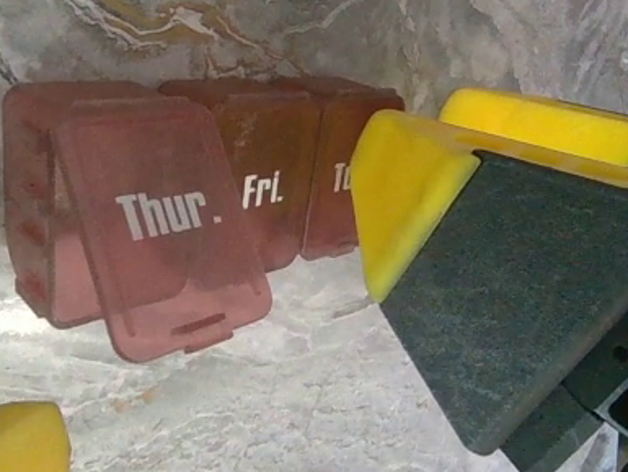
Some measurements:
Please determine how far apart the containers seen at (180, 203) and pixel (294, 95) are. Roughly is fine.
39 millimetres
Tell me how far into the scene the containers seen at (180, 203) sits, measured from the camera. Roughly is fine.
102 millimetres
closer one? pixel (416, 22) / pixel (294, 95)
pixel (294, 95)
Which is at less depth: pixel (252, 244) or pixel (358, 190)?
pixel (252, 244)
